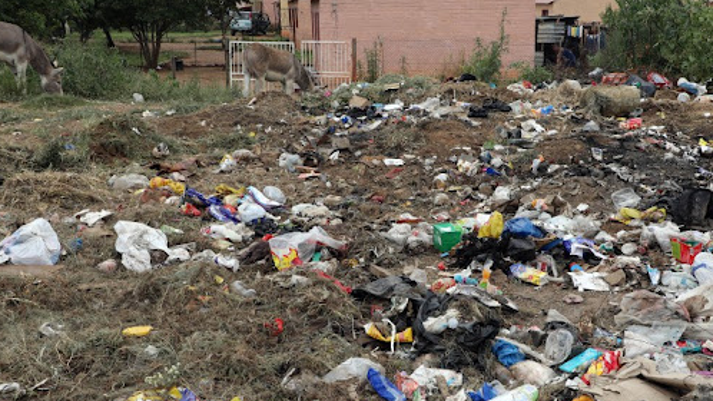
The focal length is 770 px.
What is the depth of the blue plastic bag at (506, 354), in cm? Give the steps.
Edges: (494, 340), (519, 362)
Real span ≈ 21.6 cm
Apparent span = √((519 - 494)² + (362 - 340)²) = 33 px
Distance from the camera = focal length × real span / apparent span = 770 × 21.6 / 33 = 504.0 cm
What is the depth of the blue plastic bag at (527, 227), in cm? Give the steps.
Edges: (503, 229), (545, 231)
Real span ≈ 37.8 cm
Apparent span = √((545 - 503)² + (231 - 229)²) = 42 px
Distance from the camera = focal length × real span / apparent span = 770 × 37.8 / 42 = 693.0 cm
